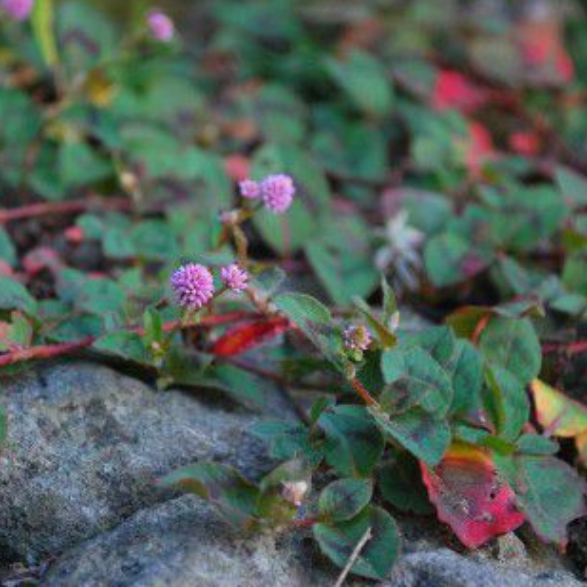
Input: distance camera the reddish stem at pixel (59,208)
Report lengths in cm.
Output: 40.5 cm
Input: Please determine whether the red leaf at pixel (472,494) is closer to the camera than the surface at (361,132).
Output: yes
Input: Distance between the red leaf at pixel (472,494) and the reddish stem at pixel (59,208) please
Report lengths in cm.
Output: 14.2 cm
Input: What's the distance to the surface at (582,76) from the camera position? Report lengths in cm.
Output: 52.0 cm
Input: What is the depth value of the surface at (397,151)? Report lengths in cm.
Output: 47.6 cm
